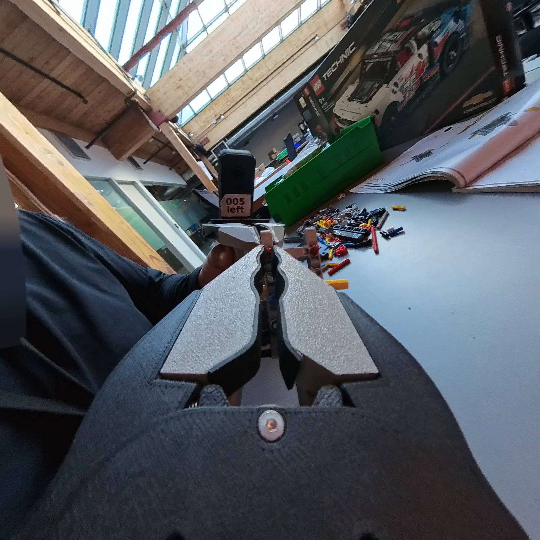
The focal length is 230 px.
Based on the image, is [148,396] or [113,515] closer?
[113,515]

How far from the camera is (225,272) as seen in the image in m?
0.108

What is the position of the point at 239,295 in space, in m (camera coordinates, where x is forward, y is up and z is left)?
(0.093, -0.011, 0.013)

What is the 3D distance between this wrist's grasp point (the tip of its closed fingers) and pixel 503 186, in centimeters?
23.6

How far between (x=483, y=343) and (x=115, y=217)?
1.166m

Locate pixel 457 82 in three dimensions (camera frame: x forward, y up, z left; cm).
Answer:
(40.3, 33.3, -33.4)

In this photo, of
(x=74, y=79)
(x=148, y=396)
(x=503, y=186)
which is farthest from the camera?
(x=74, y=79)

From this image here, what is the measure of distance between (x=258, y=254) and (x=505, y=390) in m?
0.139

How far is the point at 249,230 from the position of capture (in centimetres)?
17.7

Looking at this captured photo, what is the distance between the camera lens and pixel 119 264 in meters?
0.407

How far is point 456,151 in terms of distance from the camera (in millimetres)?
289

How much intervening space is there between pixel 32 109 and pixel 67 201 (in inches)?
161.23

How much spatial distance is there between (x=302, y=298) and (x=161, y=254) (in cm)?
483.1

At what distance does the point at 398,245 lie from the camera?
250 millimetres

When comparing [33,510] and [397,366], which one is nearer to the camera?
[397,366]

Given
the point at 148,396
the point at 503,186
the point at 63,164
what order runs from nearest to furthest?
the point at 148,396
the point at 503,186
the point at 63,164

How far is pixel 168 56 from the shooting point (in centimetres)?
464.6

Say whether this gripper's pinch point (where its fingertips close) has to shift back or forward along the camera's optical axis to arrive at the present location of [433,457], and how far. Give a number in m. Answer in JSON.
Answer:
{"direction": "back", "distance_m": 0.107}

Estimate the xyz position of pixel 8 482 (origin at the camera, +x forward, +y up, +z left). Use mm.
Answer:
(160, -150, 185)

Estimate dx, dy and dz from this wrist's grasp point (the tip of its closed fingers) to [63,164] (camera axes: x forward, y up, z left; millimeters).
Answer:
(720, 394, 794)

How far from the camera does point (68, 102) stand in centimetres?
347.7

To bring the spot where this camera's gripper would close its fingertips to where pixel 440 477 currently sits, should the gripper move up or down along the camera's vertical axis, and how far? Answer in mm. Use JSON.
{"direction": "down", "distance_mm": 53}

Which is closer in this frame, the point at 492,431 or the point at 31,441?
the point at 492,431

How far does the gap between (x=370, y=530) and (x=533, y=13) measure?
125.12 inches

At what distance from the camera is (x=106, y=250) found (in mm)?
413

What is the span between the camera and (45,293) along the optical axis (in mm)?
255

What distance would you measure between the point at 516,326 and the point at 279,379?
16.5 centimetres
